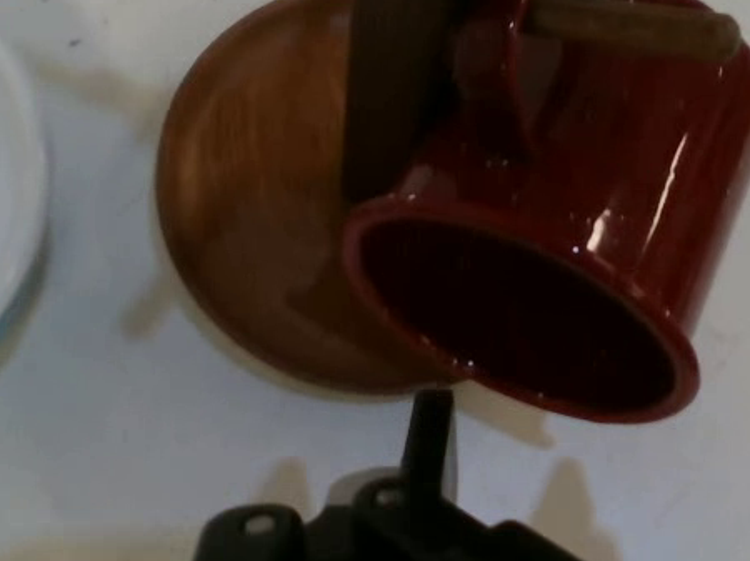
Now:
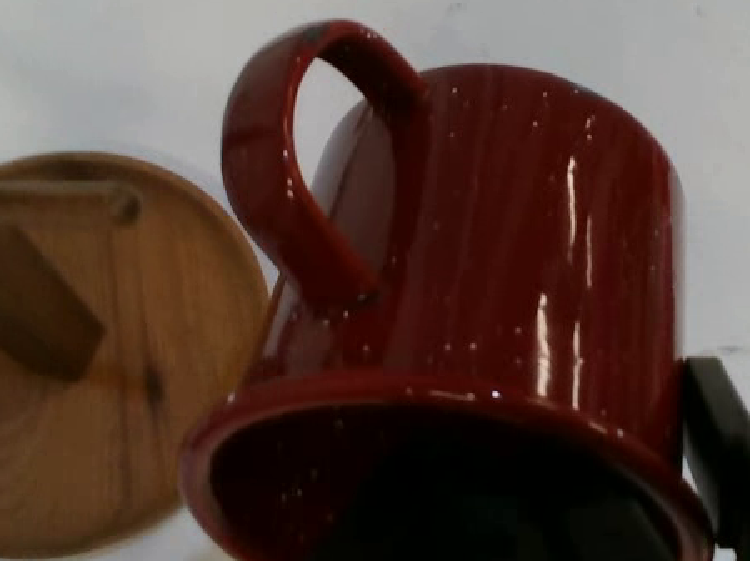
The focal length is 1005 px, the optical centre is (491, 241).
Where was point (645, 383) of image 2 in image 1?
on the gripper
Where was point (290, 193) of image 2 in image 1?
moved
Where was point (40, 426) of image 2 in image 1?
[287, 262]
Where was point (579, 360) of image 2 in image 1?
moved
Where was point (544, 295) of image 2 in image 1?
moved
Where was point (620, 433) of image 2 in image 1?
moved
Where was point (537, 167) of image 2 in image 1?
moved
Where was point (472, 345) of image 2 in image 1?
moved
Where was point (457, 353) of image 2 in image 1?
moved
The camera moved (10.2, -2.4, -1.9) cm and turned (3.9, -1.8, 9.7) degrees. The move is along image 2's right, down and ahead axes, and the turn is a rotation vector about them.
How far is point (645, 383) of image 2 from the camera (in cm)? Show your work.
Match in image 1: it moves with the camera, so can't triangulate
Depth by eye ~ 14.8 cm
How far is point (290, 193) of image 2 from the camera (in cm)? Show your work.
Match in image 1: it moved, so can't triangulate
Depth by eye ~ 13.0 cm
